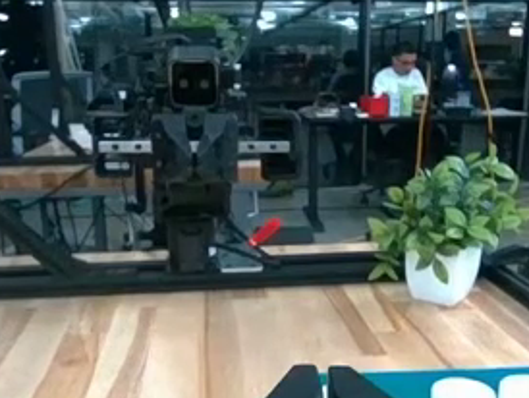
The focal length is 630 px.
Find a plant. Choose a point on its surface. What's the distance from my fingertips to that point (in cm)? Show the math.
Where the fingertips would meet: at (338, 397), depth: about 10.9 cm
Plant: at (454, 207), depth: about 64.8 cm
Ahead = object depth - fingertip depth = 64.8 - 10.9 = 53.9 cm
Right of the fingertips: about 17.2 cm
Down from the fingertips: about -10.4 cm
Distance = sqrt(ahead^2 + right^2 + down^2) = sqrt(53.9^2 + 17.2^2 + (-10.4)^2) = 57.5 cm
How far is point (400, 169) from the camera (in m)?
4.184
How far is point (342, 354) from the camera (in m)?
0.591
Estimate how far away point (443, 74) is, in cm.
418.8
